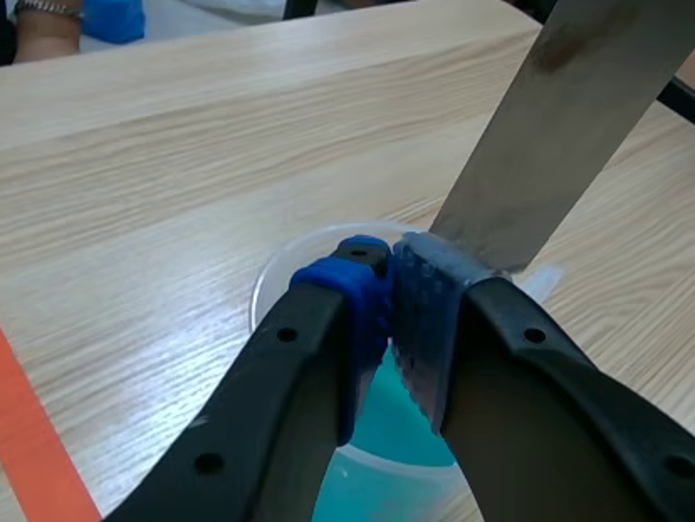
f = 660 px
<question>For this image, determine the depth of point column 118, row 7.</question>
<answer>160.5 centimeters.</answer>
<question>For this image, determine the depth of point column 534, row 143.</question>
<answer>15.4 centimeters.</answer>
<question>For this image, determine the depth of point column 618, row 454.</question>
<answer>6.3 centimeters.</answer>
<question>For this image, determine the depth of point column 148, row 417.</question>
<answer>26.1 centimeters.</answer>
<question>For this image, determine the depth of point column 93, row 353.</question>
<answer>27.4 centimeters.</answer>
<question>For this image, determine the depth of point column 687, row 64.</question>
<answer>65.5 centimeters.</answer>
